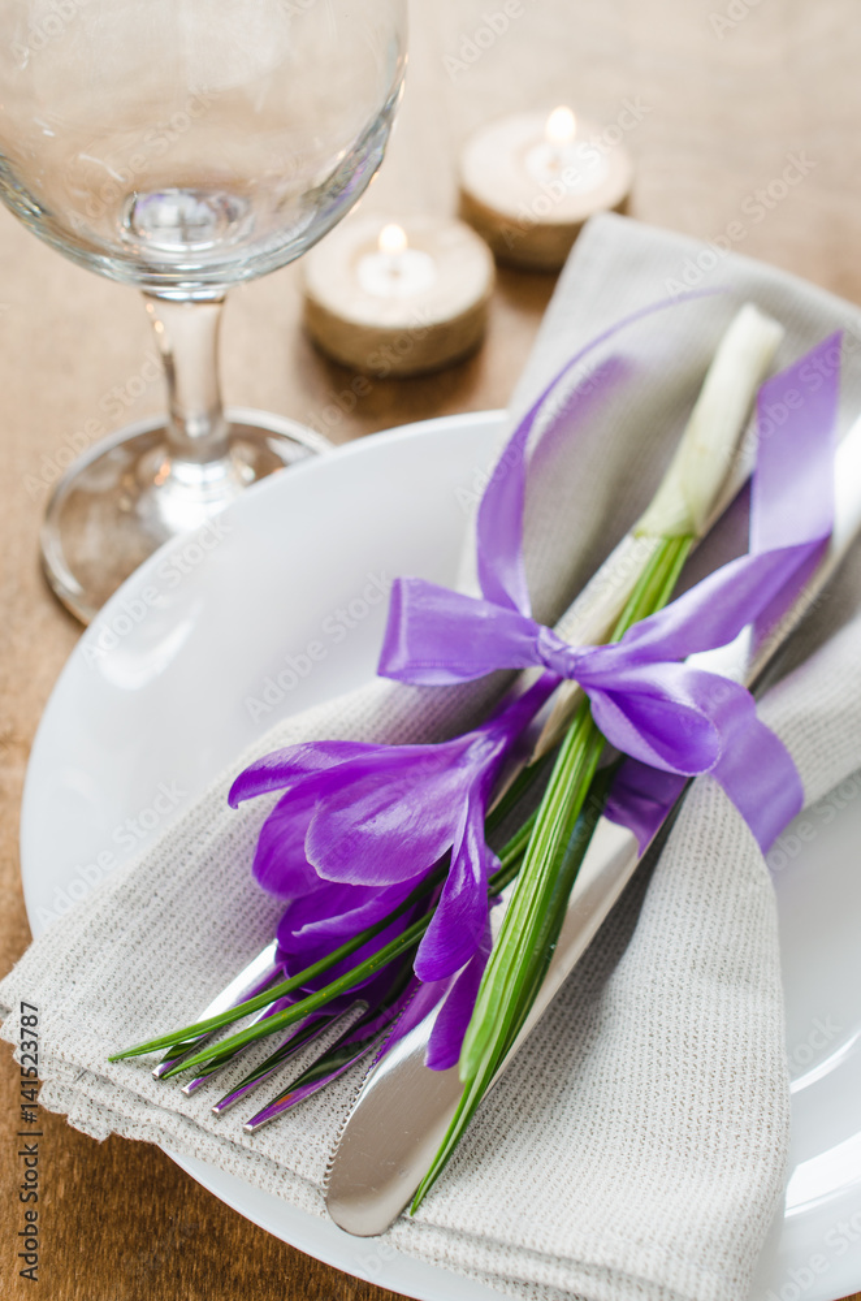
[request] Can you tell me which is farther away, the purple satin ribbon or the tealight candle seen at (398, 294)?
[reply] the tealight candle
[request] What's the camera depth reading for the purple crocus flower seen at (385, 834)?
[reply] ~36.1cm
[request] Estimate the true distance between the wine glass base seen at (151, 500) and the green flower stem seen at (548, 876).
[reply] ~20.9cm
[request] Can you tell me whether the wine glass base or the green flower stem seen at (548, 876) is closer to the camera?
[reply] the green flower stem
